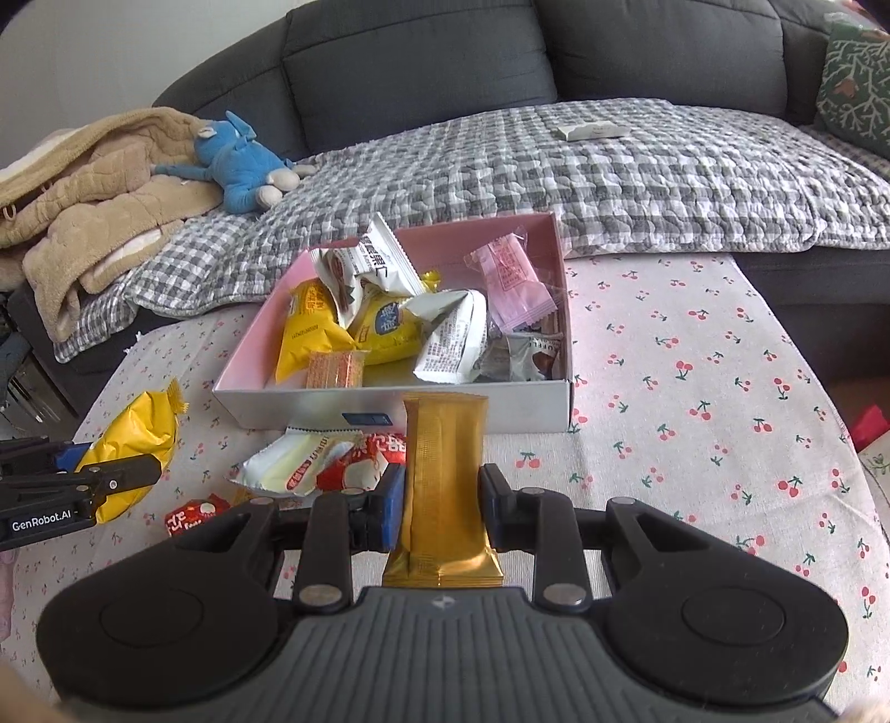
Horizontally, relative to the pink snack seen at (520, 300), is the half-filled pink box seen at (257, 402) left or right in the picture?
Left.
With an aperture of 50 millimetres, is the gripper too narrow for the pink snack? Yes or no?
No.
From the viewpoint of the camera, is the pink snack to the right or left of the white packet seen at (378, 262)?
Right.
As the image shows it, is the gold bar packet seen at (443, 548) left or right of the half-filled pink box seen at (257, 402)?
Right.
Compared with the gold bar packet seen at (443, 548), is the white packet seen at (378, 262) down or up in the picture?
Up.
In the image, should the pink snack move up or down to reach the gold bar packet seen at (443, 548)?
Down.
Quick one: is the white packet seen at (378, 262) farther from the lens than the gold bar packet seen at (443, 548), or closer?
Farther.
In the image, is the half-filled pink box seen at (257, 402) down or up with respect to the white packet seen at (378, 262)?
Down.
